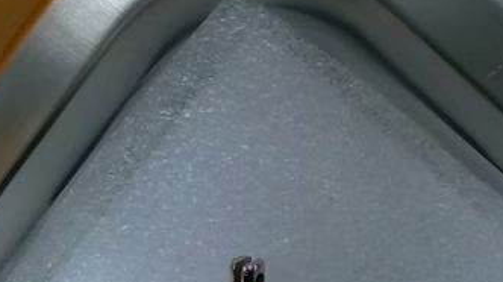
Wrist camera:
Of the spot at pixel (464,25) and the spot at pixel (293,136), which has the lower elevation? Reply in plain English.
It's the spot at pixel (293,136).
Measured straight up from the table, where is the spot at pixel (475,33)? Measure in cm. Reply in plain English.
It's 2.9 centimetres up.
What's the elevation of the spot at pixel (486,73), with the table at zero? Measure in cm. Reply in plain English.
Its height is 2.9 centimetres.
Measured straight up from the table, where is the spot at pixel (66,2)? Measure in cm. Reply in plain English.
It's 2.9 centimetres up.
